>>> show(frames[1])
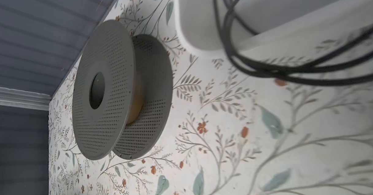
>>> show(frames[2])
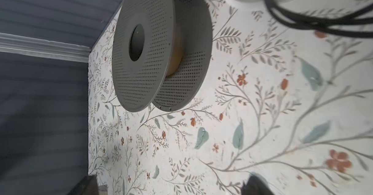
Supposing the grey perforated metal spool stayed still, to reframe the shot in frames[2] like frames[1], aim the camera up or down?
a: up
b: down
a
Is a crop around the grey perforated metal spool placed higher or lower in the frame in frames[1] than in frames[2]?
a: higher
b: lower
b
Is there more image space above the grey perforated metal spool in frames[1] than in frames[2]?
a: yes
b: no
a
